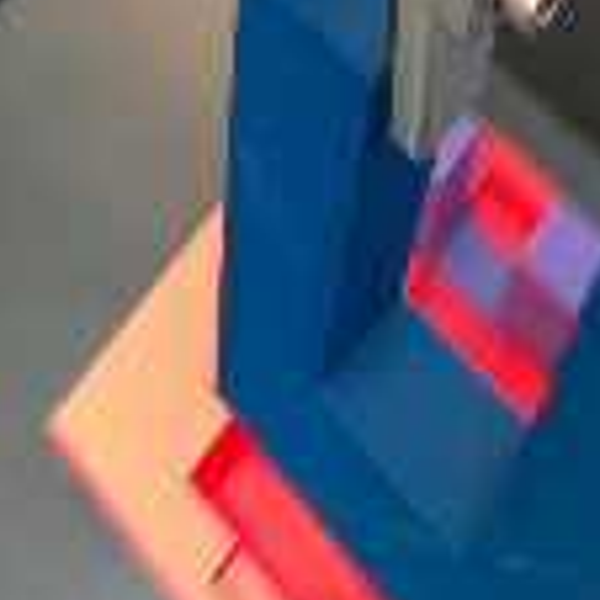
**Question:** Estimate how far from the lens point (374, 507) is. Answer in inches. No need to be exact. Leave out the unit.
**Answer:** 7

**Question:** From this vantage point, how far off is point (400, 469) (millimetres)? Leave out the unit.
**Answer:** 169

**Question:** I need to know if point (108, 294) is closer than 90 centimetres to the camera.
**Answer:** Yes

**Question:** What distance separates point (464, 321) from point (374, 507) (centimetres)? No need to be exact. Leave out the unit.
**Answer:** 24

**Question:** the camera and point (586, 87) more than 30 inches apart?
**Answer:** No

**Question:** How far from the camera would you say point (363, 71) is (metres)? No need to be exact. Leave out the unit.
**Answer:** 0.13

